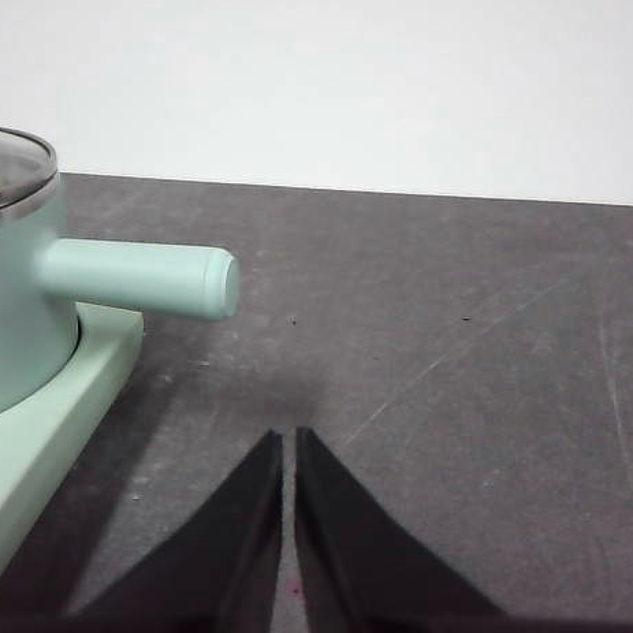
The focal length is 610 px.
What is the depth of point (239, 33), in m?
0.662
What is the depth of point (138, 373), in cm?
38.9
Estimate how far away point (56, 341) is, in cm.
28.6
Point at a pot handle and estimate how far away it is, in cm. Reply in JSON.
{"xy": [187, 280], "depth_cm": 24.9}
